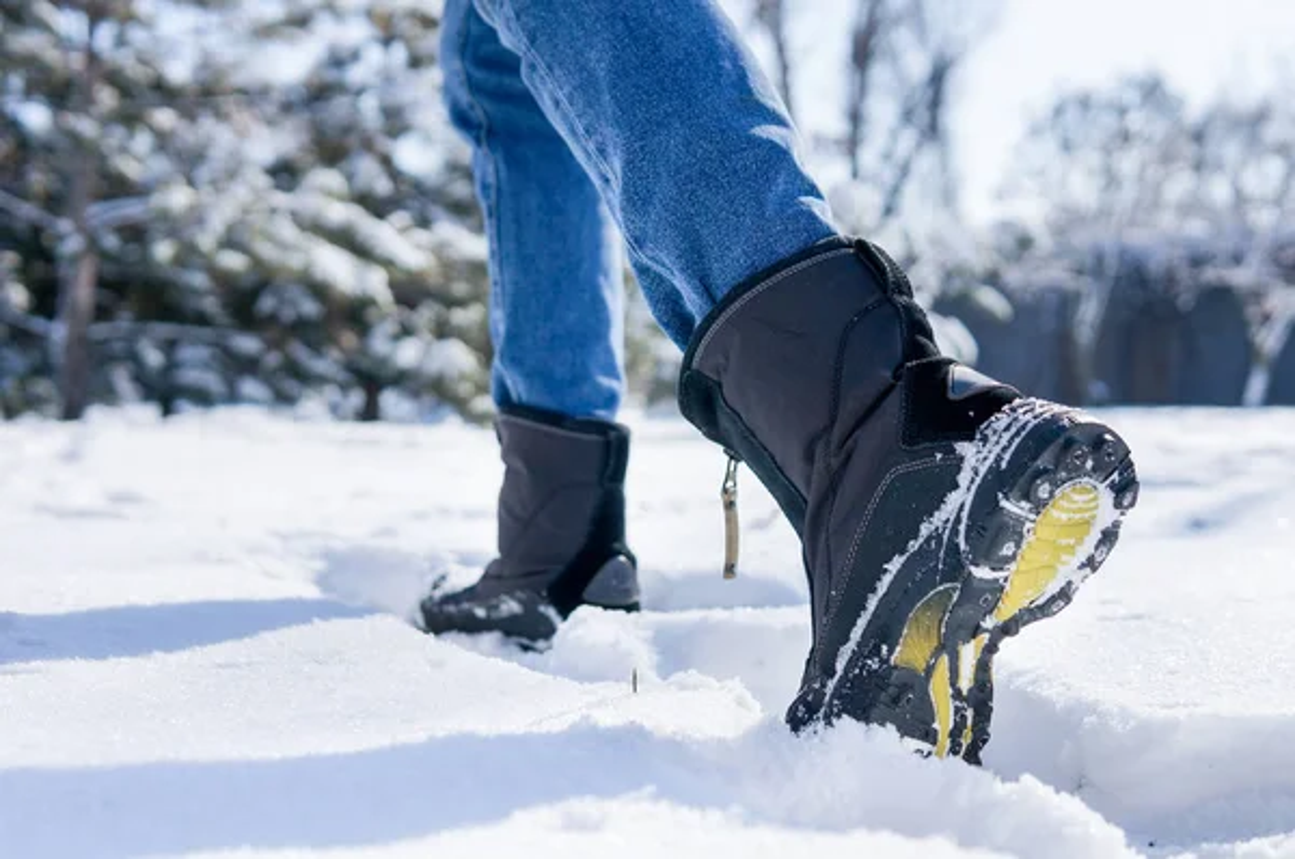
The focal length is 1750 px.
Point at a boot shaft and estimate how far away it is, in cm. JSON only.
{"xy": [801, 361], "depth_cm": 120.5}
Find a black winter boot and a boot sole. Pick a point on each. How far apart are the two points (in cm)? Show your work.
Black winter boot: pixel (901, 491), depth ≈ 116.7 cm
Boot sole: pixel (1006, 566), depth ≈ 113.0 cm
Gap across the image ≈ 7.9 cm
Depth gap = 116.7 - 113.0 = 3.7 cm
Straight-line distance = sqrt(gap across the image^2 + depth gap^2) = sqrt(7.9^2 + 3.7^2) = 8.7 cm
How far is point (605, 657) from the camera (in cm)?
149.9
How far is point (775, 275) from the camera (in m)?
1.212
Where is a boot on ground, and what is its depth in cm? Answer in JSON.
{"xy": [549, 532], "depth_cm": 170.0}
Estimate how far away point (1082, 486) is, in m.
1.113
